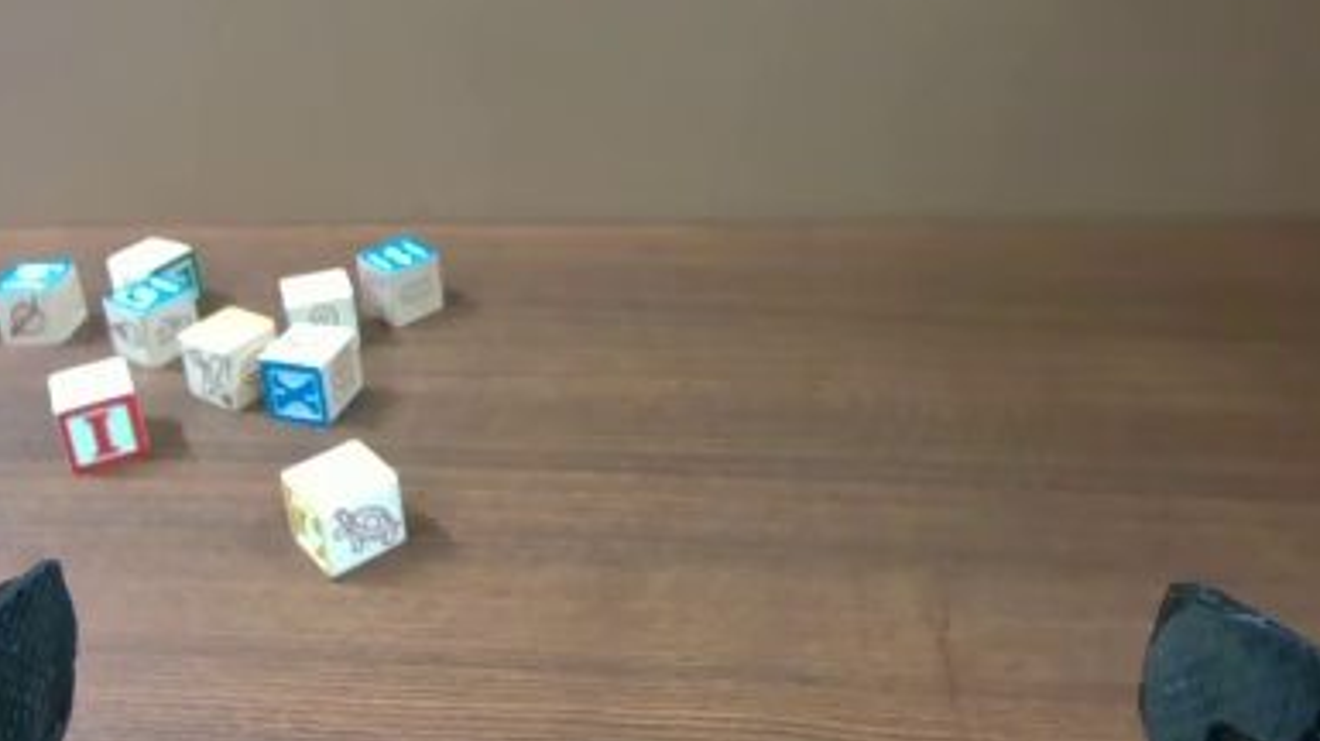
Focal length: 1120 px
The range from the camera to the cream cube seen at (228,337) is 472 mm.
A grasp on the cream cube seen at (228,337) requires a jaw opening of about 36 mm.
